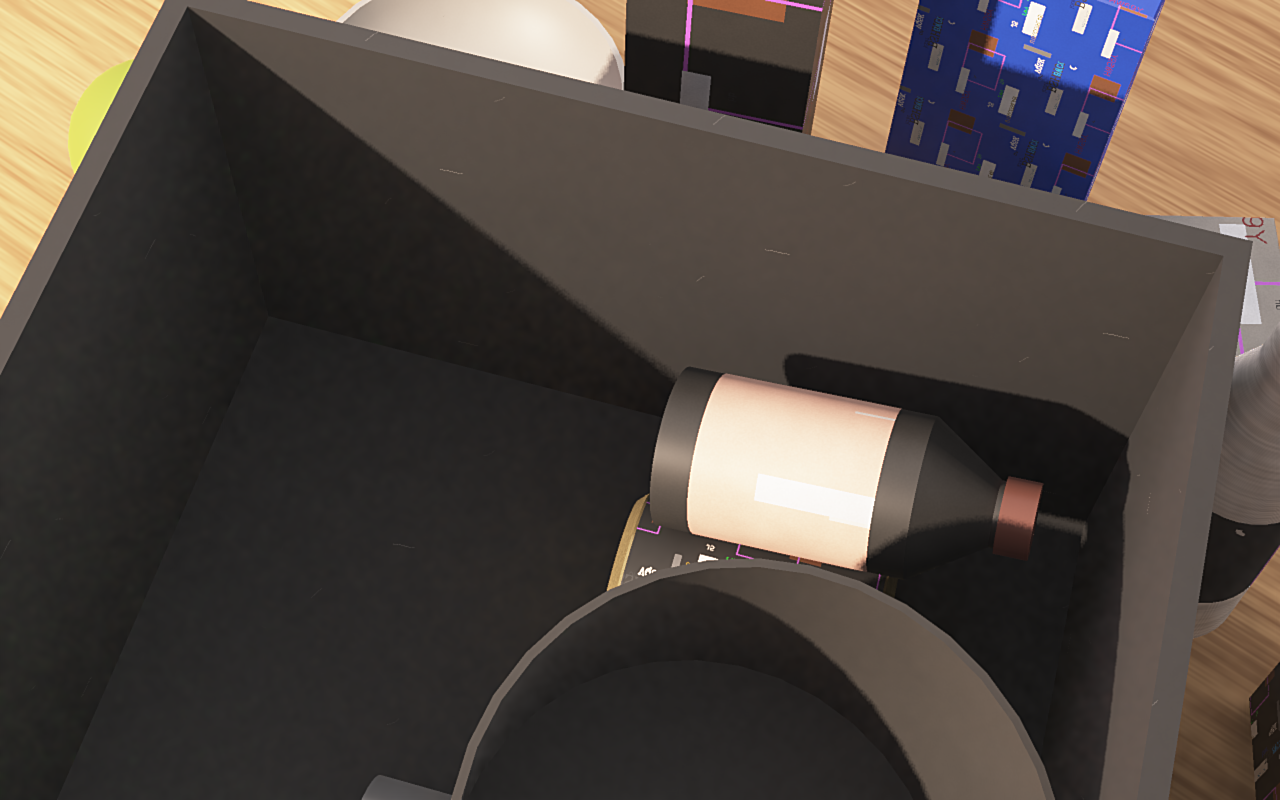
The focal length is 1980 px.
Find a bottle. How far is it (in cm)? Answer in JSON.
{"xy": [830, 479], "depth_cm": 73.1}
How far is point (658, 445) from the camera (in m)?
0.746
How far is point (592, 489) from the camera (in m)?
0.875
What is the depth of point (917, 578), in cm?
85.8
